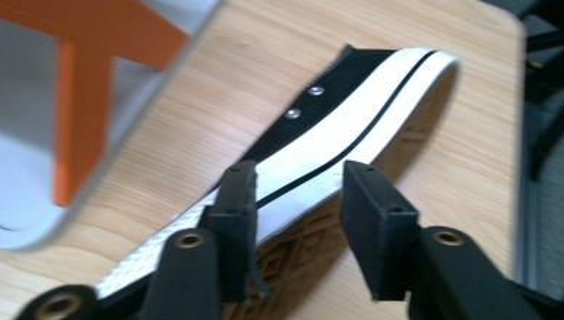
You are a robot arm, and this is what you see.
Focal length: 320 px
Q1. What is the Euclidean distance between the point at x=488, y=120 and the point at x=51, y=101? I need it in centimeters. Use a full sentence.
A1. The estimated distance from the point at x=51, y=101 to the point at x=488, y=120 is 32.8 centimeters.

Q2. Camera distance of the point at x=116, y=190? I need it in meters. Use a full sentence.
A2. The point at x=116, y=190 sits 0.192 meters from the camera.

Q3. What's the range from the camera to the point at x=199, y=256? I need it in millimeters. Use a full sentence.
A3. The point at x=199, y=256 is at a depth of 61 millimeters.

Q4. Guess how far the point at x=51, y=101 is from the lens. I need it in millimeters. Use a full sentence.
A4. Along the camera's viewing axis, the point at x=51, y=101 is 197 millimeters out.

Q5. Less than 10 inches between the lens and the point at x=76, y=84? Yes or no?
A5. Yes.

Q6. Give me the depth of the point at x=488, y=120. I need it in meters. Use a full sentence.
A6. In this image, the depth of the point at x=488, y=120 is roughly 0.270 meters.

